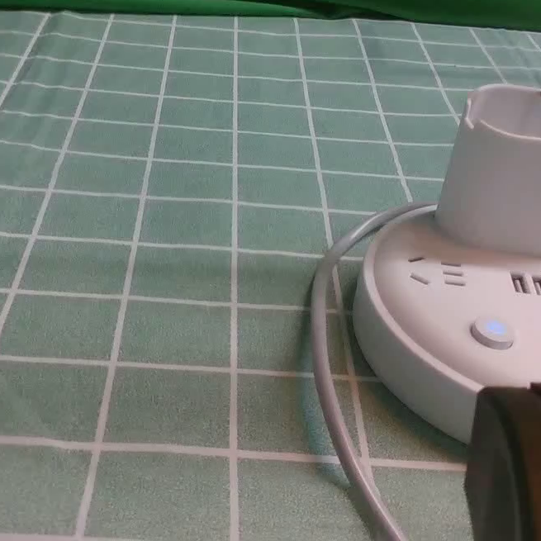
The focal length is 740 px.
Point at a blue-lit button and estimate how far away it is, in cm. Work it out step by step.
Pixel: (491, 331)
Endpoints: (472, 326), (513, 339)
Apparent size = sqrt((513 - 472)^2 + (339 - 326)^2) = 43 px
Actual size ≈ 1.6 cm
Distance = focal length * actual size / apparent size = 740 * 1.6 / 43 = 27.5 cm
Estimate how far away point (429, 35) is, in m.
0.63
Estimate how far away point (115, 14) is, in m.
0.62
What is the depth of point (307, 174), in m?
0.45
